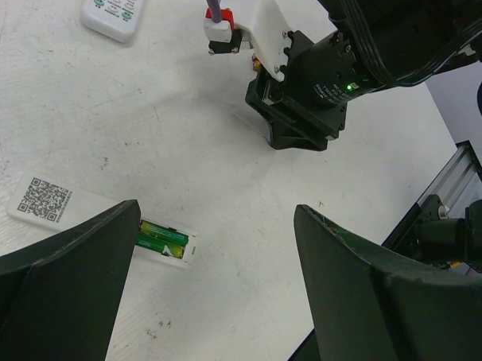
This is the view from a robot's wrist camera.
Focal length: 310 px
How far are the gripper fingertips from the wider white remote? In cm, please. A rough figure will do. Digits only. 24
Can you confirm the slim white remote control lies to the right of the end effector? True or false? False.
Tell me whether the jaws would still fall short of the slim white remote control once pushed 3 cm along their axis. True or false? True.
